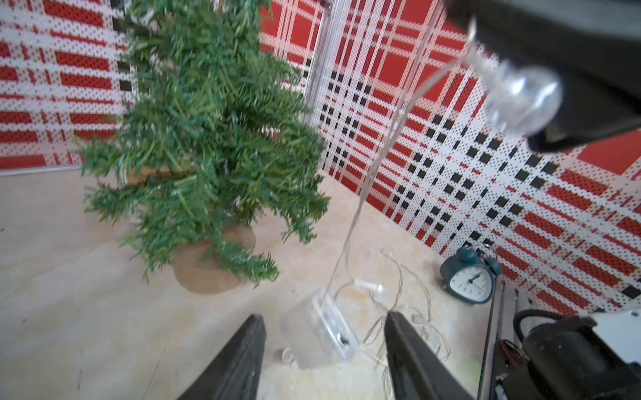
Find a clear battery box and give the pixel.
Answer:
(319, 332)

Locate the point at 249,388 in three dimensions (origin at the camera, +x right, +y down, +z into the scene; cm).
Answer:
(-2.8, 6.6, 8.3)

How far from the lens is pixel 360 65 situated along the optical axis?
2.250 ft

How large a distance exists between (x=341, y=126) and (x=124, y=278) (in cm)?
66.4

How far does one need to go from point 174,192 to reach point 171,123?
6.4cm

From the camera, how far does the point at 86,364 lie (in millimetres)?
223

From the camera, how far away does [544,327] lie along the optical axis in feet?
0.90

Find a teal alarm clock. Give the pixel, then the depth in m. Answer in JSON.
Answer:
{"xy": [470, 276], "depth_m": 0.443}

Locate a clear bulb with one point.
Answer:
[520, 100]

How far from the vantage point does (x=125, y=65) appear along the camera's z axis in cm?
45.0

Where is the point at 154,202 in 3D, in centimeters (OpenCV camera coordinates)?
(-16.7, 0.4, 22.2)

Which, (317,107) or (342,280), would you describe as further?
(317,107)

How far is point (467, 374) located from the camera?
1.110 ft

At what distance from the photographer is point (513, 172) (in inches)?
20.08

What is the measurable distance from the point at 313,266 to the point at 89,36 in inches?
21.71

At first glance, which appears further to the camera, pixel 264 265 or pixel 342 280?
pixel 342 280

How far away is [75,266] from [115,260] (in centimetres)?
3.8

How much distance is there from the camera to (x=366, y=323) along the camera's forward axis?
352 mm

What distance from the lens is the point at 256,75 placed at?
20.9 cm

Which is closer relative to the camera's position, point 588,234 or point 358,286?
point 358,286
